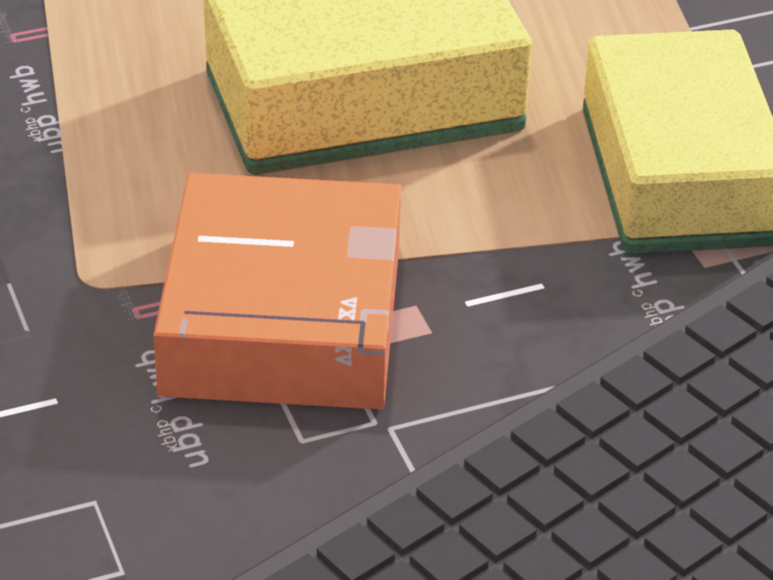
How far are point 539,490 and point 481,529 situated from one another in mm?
24

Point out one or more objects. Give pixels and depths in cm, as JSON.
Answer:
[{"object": "sponge", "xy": [363, 76], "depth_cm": 81.4}]

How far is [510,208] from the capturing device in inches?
32.20

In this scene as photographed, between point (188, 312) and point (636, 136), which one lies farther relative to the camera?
point (636, 136)

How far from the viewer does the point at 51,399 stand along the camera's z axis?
2.432ft

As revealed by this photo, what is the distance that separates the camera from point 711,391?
0.725 metres

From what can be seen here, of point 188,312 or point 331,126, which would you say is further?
point 331,126

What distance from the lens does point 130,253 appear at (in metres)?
0.795

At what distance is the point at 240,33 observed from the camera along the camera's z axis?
0.825 meters

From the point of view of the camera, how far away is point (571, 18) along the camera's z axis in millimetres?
907

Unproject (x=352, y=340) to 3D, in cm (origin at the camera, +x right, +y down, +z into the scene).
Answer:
(-1.1, 1.6, 72.3)

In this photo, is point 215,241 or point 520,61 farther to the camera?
point 520,61

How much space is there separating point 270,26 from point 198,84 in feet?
0.173

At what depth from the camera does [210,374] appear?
0.734 metres

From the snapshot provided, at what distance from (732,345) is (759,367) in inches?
0.50

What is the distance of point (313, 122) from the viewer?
82.0cm

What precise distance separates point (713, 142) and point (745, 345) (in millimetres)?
83

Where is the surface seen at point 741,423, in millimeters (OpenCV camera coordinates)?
(108, 41, 715)
